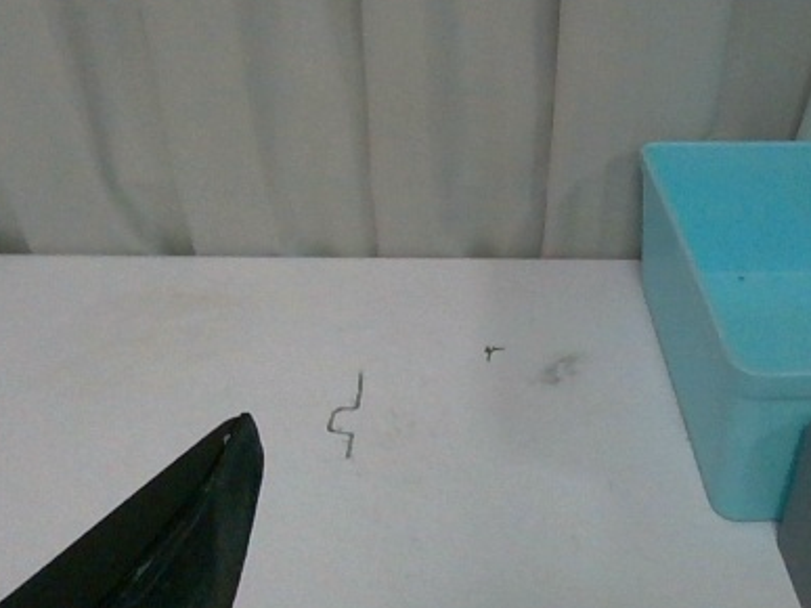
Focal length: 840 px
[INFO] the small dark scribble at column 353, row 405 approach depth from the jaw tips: 30.0 cm
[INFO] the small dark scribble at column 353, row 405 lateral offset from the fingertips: 9.9 cm left
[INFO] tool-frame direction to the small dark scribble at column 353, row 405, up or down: down
